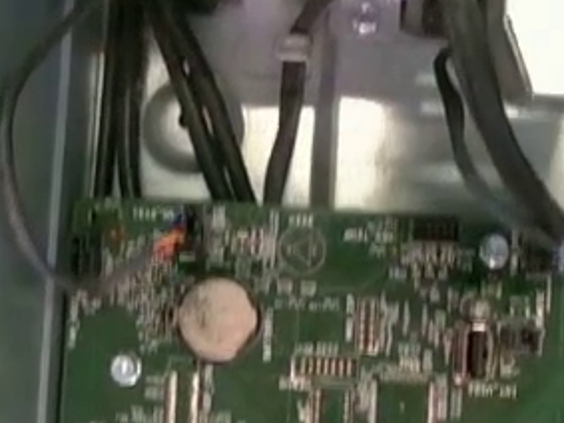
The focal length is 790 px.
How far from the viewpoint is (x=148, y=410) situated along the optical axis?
204 millimetres

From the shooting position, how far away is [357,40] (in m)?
0.228

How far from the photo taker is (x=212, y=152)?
22.3cm

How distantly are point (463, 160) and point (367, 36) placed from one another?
8.4 cm

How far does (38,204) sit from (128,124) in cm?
4.2

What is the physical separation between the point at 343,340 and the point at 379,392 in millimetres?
16

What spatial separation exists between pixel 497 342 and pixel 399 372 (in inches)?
1.05

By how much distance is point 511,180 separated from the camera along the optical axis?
6.03 inches

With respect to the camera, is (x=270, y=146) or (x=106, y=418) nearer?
(x=106, y=418)

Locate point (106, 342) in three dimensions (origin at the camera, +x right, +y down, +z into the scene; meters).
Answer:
(-0.045, 0.034, 0.207)

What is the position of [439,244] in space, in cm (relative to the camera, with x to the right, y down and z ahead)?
(4.1, 0.9, 20.4)

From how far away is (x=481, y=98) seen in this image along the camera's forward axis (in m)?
0.142

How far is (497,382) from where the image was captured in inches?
7.87

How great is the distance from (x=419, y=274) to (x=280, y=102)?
2.51 inches

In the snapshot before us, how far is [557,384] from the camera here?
0.199 metres

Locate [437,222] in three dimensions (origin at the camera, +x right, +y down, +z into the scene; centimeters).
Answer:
(4.1, 0.3, 20.4)

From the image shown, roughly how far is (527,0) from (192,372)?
12.4cm

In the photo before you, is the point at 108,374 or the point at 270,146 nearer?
the point at 108,374

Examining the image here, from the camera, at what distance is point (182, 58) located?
0.224 meters

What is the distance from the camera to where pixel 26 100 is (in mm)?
188
